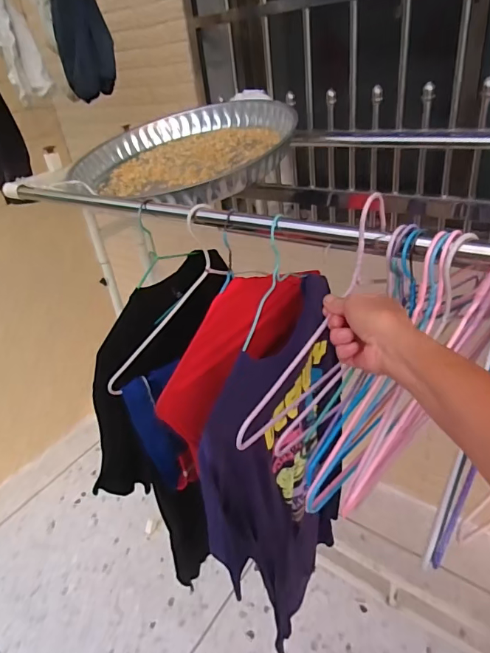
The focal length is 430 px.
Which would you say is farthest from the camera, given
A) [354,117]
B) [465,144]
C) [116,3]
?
[116,3]

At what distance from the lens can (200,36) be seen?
1.188 meters

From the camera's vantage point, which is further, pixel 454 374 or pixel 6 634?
pixel 6 634

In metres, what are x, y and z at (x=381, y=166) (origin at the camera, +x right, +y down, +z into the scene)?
(0.342, -0.400, 1.067)

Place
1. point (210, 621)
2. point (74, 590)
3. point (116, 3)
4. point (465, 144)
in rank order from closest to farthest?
1. point (465, 144)
2. point (116, 3)
3. point (210, 621)
4. point (74, 590)

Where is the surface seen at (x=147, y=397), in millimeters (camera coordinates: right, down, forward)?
(-151, 109, 678)

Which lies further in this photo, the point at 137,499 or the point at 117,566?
the point at 137,499

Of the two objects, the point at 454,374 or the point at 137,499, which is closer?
the point at 454,374

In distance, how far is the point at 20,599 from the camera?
1.484 m

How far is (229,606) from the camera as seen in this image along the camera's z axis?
1.383 m

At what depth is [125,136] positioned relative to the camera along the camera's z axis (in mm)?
1082

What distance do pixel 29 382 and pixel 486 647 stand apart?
71.81 inches

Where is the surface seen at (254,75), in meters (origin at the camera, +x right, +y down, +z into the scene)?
(0.031, -0.840, 1.414)

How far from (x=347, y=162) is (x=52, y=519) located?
1.653m

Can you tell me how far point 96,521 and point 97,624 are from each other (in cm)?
35.5

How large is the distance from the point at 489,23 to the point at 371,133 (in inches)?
12.96

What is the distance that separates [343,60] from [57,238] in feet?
4.516

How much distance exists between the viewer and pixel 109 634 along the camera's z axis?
137.0cm

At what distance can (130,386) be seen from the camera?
2.136 ft

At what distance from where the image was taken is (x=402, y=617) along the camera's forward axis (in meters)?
1.289

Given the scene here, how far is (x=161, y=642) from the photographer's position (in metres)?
1.329

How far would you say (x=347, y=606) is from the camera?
1336 mm

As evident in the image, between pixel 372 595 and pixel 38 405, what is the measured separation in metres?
1.497
